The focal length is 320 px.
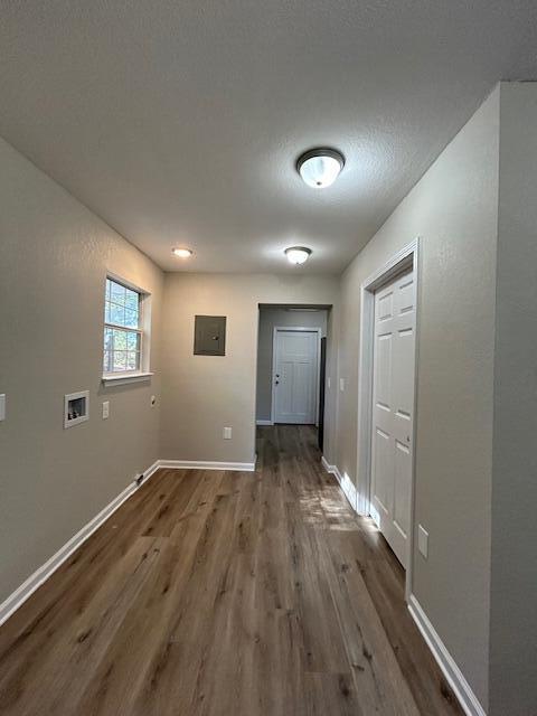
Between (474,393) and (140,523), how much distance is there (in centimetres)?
251

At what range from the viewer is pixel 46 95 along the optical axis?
4.08 ft

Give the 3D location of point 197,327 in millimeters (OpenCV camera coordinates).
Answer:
(-842, -365, 3773)

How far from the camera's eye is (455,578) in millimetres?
1297

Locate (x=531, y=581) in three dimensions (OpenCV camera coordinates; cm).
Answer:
(91, 77, 110)

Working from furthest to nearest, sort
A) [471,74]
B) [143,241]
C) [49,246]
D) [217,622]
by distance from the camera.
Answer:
1. [143,241]
2. [49,246]
3. [217,622]
4. [471,74]

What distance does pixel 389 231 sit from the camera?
217 cm

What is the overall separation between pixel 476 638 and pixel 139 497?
2.69 m

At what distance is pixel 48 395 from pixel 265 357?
4.95 m

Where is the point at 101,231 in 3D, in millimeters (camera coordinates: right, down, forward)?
(-1242, -943, 2363)

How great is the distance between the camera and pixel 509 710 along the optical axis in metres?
1.09

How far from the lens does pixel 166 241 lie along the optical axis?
2.76 meters

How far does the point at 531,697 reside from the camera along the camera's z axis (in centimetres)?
110

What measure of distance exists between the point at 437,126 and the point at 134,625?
2.65 m

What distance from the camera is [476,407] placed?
3.96 ft

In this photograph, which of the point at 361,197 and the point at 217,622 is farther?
the point at 361,197

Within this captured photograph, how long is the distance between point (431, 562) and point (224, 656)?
1.03 m

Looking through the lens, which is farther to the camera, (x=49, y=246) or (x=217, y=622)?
(x=49, y=246)

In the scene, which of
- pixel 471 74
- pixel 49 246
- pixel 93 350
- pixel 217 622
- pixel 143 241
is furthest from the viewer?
pixel 143 241

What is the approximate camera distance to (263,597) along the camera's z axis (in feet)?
5.74

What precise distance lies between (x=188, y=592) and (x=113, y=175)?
7.76ft

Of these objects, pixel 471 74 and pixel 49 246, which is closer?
pixel 471 74

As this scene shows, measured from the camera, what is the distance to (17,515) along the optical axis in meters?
1.66
